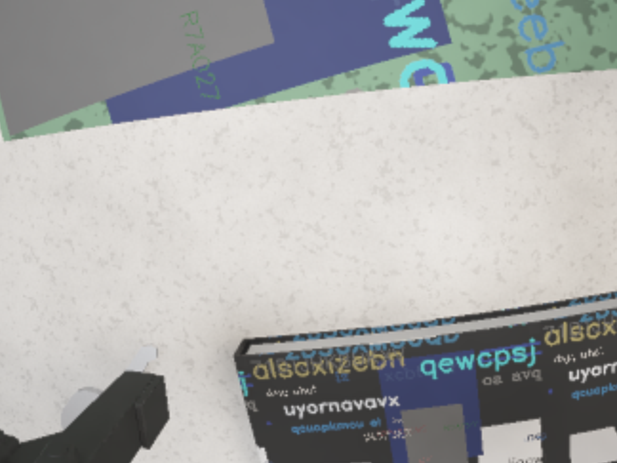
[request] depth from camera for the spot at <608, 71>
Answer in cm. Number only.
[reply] 15.3
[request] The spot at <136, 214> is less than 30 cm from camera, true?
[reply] Yep
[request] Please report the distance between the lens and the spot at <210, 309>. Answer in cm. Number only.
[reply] 18.7
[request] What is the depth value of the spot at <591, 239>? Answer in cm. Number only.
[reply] 16.5
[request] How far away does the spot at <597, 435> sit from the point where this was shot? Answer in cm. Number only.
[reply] 16.6
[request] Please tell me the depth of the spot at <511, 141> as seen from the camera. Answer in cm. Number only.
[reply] 16.2
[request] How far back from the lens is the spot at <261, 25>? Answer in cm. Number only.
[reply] 16.5
